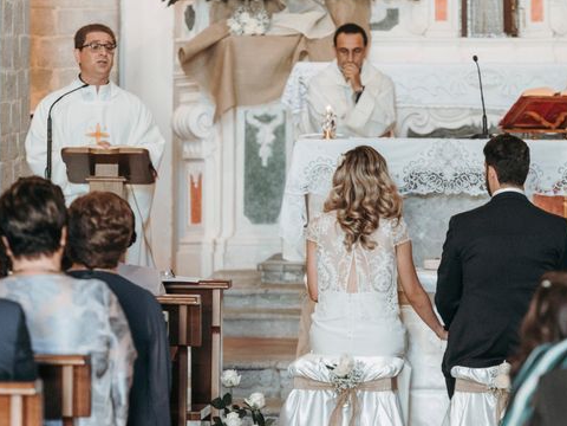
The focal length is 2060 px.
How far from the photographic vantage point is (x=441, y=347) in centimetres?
996

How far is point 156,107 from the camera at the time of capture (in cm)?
1503

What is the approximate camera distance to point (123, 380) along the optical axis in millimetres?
6133

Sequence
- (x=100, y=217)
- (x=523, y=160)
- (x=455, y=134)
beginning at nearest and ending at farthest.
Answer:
1. (x=100, y=217)
2. (x=523, y=160)
3. (x=455, y=134)

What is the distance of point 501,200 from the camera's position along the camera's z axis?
8.45m

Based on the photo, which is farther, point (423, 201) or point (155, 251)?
point (155, 251)

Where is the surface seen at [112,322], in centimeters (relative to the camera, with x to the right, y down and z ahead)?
(-50, 32, 603)

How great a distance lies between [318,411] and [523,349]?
14.1 ft

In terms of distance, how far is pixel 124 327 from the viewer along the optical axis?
6.10 metres

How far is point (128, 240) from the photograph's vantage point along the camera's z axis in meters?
6.83

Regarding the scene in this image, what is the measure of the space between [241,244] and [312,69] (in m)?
1.85

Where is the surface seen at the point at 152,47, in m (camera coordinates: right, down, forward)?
(-0.95, -1.20, 15.06)

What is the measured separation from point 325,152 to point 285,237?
0.54 meters

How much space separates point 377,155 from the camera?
8.82m

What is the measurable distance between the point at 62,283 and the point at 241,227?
28.9 ft

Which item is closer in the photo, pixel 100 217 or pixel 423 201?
pixel 100 217

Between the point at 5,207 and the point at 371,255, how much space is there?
324cm

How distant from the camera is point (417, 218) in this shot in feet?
36.8

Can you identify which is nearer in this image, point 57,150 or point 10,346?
point 10,346

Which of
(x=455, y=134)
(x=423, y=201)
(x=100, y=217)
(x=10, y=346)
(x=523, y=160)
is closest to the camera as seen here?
(x=10, y=346)

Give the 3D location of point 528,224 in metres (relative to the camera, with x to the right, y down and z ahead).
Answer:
(0.99, 0.05, 8.36)

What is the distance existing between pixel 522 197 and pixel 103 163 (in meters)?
2.66

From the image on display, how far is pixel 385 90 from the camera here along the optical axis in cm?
1303
